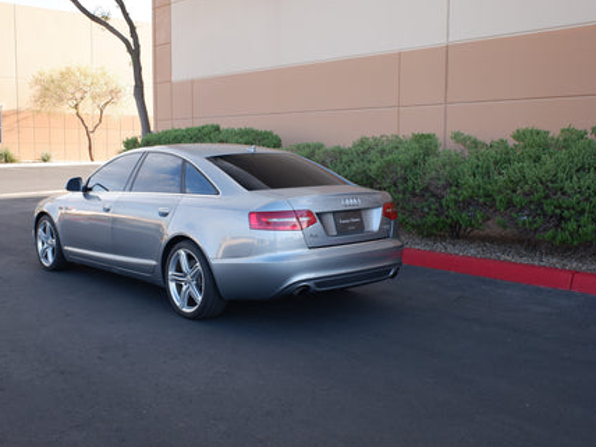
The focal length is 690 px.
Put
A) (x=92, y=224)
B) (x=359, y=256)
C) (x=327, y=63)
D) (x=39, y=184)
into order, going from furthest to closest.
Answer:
(x=39, y=184) → (x=327, y=63) → (x=92, y=224) → (x=359, y=256)

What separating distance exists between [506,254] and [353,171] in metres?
2.45

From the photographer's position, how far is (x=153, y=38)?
17.7 meters

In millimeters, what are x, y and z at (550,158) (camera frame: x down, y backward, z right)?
(-718, -7694, 2770)

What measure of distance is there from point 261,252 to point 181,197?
1.18 m

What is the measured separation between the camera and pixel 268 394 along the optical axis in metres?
4.21

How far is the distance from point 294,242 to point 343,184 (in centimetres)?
112

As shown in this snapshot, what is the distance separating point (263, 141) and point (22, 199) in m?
7.72

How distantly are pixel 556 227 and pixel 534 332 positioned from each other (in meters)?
2.24

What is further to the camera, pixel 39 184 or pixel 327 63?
pixel 39 184

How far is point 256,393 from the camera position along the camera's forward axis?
167 inches

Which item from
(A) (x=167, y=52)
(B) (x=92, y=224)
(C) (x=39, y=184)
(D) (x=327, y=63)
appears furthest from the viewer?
(C) (x=39, y=184)

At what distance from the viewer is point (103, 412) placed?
12.7ft

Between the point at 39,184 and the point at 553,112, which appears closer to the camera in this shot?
the point at 553,112

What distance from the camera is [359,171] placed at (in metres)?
9.63

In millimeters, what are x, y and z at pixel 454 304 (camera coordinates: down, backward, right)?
(770, -6617, 1489)

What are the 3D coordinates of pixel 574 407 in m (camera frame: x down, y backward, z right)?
(1.08, -4.10, 1.62)

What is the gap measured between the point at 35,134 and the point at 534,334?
40719 millimetres

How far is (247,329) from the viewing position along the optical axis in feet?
18.6

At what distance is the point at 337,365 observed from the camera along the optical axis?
4784mm

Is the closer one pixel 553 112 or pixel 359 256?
pixel 359 256

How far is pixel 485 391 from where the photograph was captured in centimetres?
431

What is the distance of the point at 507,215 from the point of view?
25.8 feet
